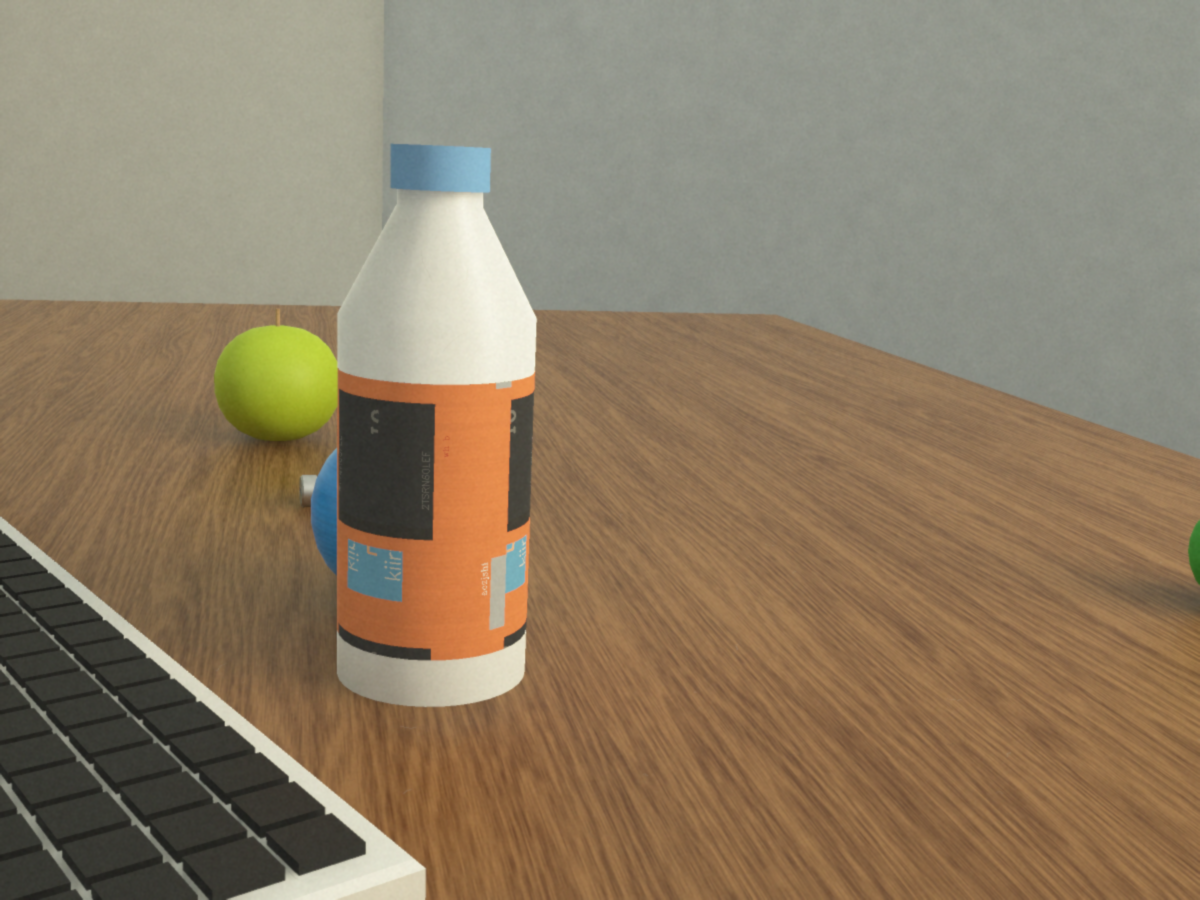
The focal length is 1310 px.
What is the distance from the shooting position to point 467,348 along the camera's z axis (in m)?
0.381

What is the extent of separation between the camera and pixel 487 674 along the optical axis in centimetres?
40.8

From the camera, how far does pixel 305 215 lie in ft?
12.179

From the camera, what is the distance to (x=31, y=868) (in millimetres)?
272

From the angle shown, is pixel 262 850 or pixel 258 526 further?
pixel 258 526

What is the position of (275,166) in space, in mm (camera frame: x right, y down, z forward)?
(-889, -777, 3603)

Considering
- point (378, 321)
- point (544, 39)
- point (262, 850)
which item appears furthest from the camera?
point (544, 39)

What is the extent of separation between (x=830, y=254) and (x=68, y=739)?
9.349 ft

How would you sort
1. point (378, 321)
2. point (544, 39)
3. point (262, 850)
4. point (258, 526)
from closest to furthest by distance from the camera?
point (262, 850) → point (378, 321) → point (258, 526) → point (544, 39)

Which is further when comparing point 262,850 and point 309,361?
point 309,361

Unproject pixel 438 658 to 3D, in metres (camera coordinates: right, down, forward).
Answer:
(-0.049, 0.063, 0.399)

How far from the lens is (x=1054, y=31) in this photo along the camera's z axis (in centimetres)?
267.9

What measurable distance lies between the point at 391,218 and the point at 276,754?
16.0 cm

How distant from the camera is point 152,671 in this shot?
1.235ft

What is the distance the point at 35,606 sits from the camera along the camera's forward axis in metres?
0.424

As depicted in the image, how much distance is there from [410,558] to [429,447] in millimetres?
35

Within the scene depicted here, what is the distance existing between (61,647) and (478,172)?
0.191 metres

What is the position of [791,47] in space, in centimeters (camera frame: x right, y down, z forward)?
(44.3, -93.1, 304.2)

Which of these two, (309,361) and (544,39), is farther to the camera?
(544,39)

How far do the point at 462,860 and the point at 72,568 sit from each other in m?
0.272

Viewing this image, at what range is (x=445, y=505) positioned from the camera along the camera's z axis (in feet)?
1.277

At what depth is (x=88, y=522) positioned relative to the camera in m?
0.581

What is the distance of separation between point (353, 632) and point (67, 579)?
124mm
